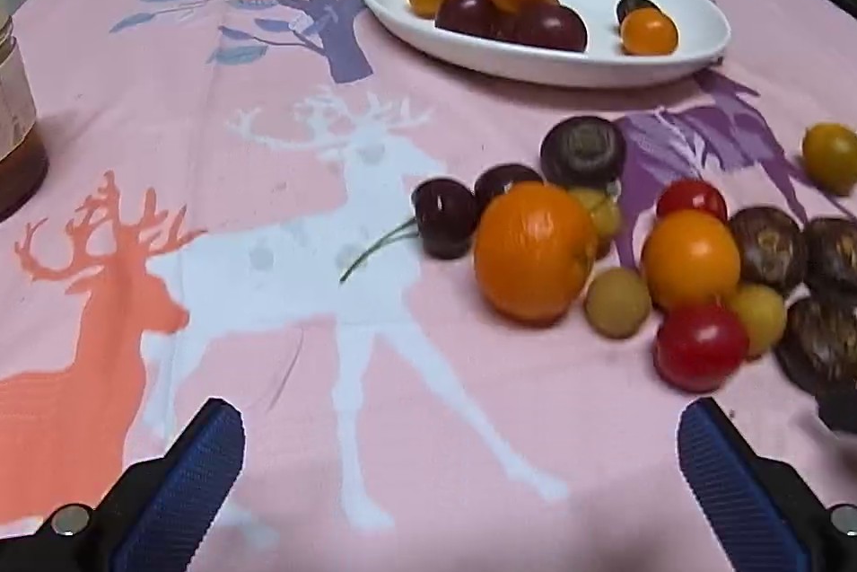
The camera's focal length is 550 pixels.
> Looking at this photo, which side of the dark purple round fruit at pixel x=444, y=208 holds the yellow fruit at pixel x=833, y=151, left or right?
right
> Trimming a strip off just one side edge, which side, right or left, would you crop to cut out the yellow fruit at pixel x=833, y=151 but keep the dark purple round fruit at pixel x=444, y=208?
right
